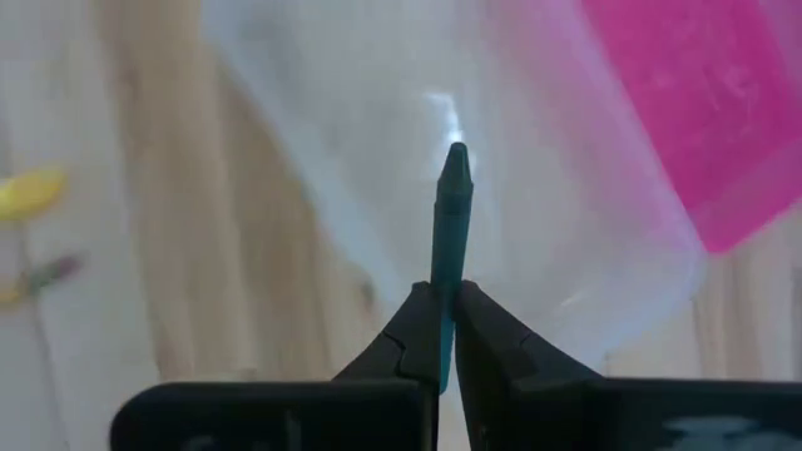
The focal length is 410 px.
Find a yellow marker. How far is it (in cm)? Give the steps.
Position in the image: (31, 189)
Endpoints: (33, 171), (33, 214)
Size in the image = 214 - 171 = 43 px
Actual size ~ 1.9 cm
Depth = focal length * actual size / size in the image = 410 * 1.9 / 43 = 18.1 cm
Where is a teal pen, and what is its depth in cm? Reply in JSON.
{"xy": [455, 183], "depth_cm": 9.5}
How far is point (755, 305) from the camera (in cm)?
23.9
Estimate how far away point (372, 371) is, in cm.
6.1
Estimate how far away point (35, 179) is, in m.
0.18
